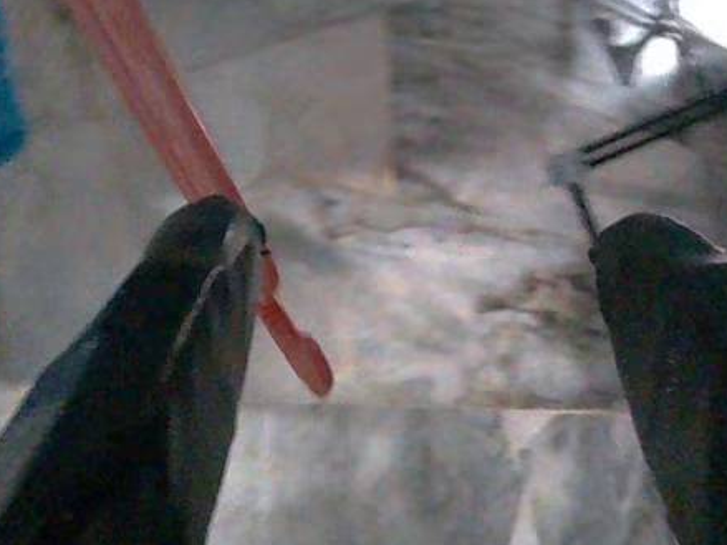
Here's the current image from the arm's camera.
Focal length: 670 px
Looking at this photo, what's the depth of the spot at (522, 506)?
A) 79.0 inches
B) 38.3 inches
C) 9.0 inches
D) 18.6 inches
B)
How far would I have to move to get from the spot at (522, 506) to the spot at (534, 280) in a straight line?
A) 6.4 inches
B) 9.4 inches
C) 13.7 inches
C)
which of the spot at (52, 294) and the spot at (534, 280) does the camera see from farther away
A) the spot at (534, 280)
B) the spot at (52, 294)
A)
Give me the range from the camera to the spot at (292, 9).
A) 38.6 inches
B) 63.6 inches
A)
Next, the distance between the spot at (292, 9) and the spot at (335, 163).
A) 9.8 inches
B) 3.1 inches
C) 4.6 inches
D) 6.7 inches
A)
